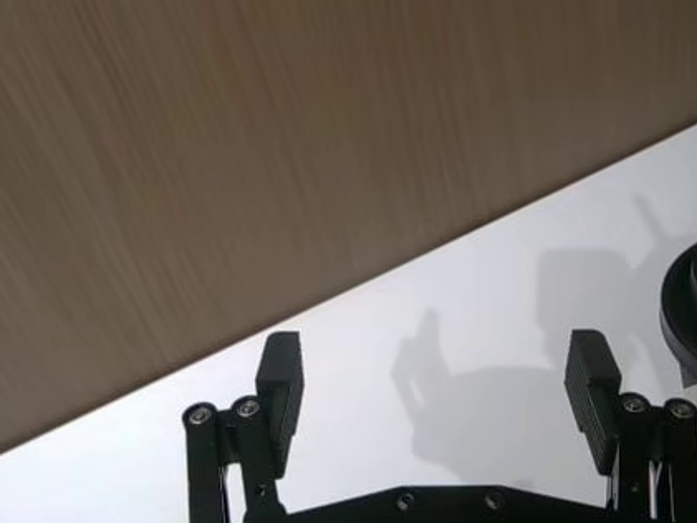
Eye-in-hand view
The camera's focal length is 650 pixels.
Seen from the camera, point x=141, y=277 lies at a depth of 365 mm.
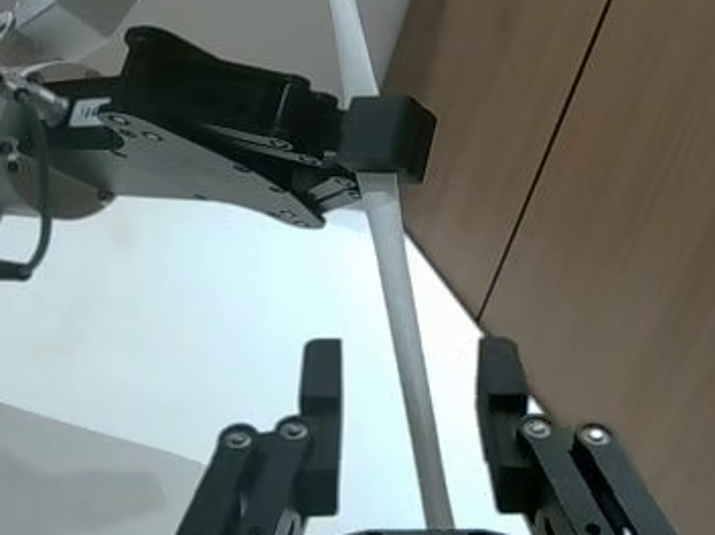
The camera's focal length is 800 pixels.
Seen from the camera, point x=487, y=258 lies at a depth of 718 mm.
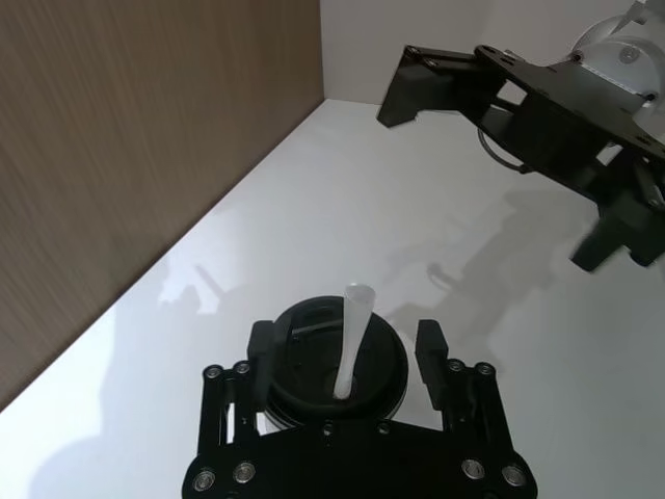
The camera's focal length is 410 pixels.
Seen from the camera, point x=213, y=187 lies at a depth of 518 mm.
